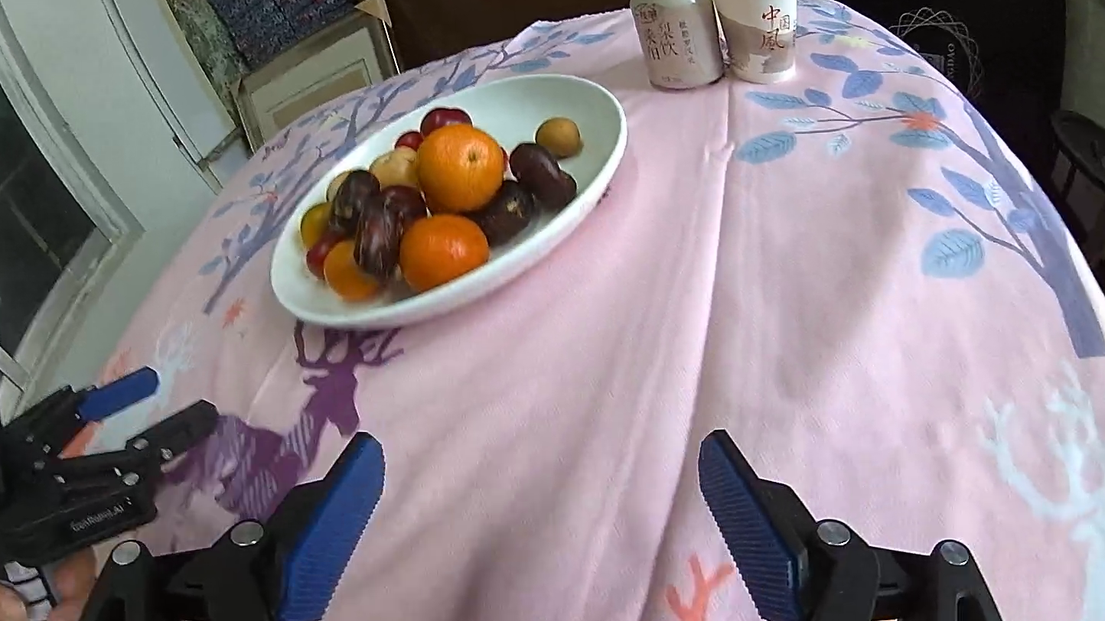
the big orange at pixel (461, 167), width
Options: 5 centimeters | 3 centimeters
-> 5 centimeters
i need the depth for the drink can at pixel (675, 29)
Options: 61 centimeters | 29 centimeters | 42 centimeters | 20 centimeters
-> 29 centimeters
Give the 3D distance separating the big orange at pixel (461, 167) and the drink can at pixel (675, 29).
Options: 20 centimeters | 10 centimeters
-> 20 centimeters
Tell me the distance between the paper cup at pixel (759, 21) and the white plate at pixel (602, 113).
Options: 14 centimeters | 7 centimeters
-> 14 centimeters
